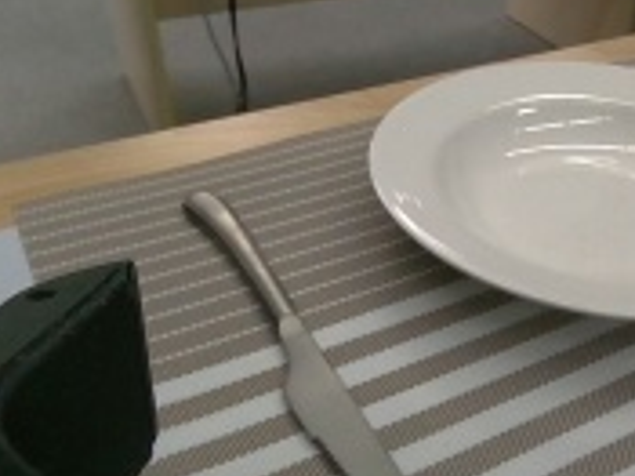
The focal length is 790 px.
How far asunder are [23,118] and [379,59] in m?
0.939

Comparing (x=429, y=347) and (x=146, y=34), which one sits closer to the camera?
(x=429, y=347)

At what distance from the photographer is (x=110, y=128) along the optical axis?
6.555 ft

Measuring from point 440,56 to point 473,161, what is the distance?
6.565 feet

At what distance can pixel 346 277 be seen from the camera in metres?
0.344

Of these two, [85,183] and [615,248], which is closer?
[615,248]

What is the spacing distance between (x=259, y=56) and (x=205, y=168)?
199.4cm

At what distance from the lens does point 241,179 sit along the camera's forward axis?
1.358 ft

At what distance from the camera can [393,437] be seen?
27.0cm

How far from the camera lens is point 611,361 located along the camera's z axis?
0.292 metres

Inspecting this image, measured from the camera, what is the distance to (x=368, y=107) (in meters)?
0.518

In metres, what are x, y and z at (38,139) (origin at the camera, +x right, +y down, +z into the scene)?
(-0.630, -0.223, 1.965)

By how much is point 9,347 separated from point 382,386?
22.7 centimetres

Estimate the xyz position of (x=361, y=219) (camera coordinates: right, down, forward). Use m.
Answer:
(0.022, -0.008, 0.379)

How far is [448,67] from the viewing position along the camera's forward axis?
2243mm

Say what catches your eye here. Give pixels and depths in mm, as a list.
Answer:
- knife [310, 386]: 289 mm

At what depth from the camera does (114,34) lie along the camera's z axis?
2.415 m

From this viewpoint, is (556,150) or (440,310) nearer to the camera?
(440,310)
